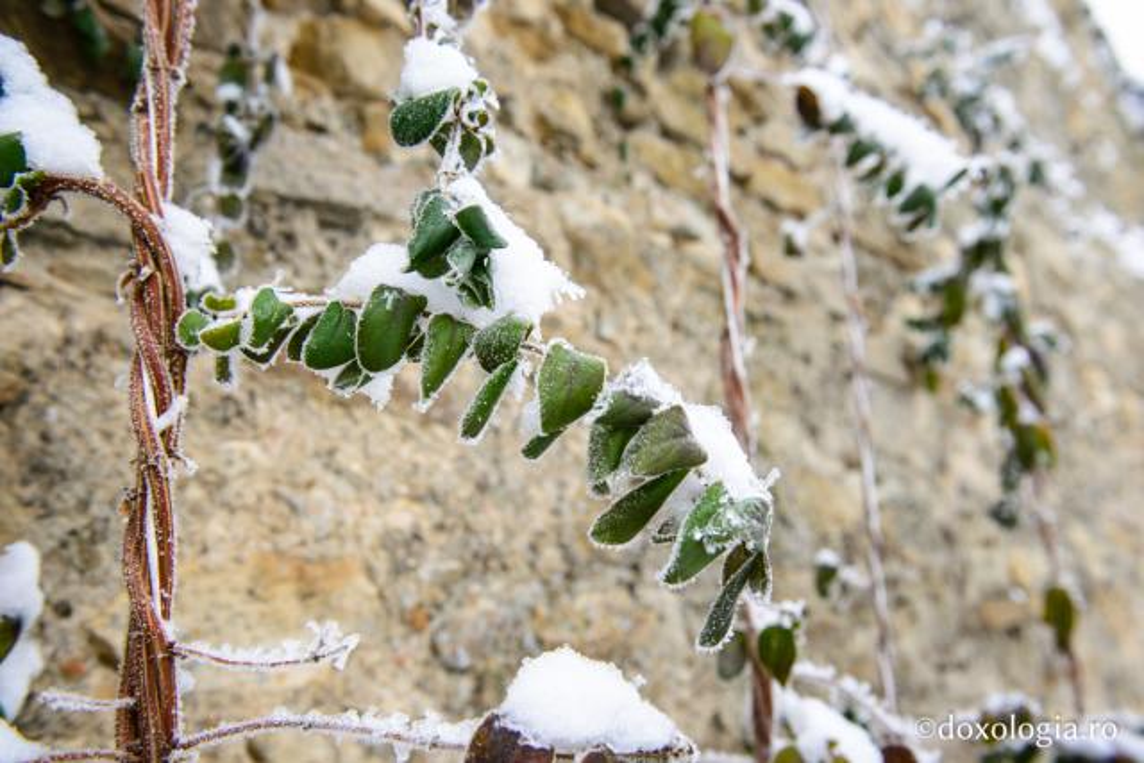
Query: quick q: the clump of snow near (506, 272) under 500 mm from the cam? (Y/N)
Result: Y
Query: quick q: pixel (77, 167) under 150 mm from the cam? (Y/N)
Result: N
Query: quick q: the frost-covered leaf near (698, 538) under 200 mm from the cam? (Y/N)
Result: N
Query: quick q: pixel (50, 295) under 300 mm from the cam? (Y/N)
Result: N
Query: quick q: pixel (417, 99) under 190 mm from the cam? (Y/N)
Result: N
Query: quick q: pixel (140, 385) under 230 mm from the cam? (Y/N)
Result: N
